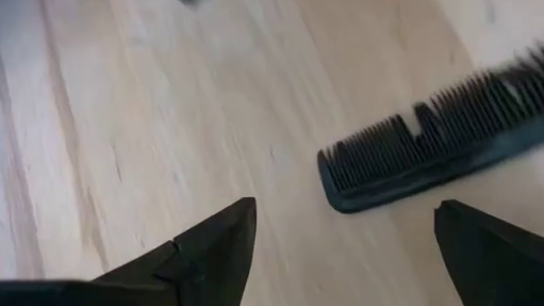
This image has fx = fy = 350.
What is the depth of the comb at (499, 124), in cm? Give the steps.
Real size ≈ 2.9 cm
Endpoints: (477, 74), (513, 155)
Size in the image = sqrt((513 - 477)^2 + (155 - 74)^2) = 89 px
Depth = focal length * real size / size in the image = 350 * 2.9 / 89 = 11.4 cm
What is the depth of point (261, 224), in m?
0.141
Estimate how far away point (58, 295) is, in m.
0.034
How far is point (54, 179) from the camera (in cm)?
19.2
